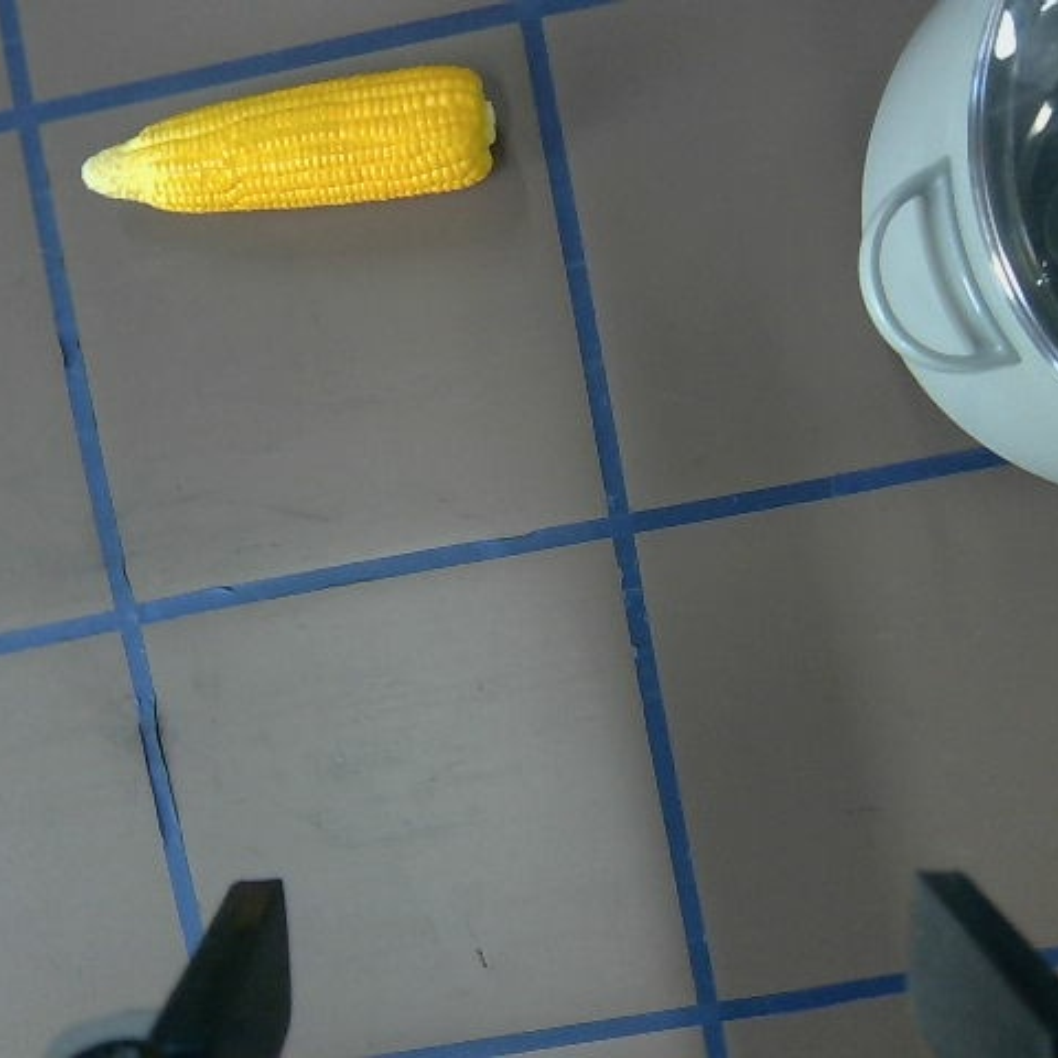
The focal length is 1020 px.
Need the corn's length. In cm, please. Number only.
18.4

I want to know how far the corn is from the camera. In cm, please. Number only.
42.4

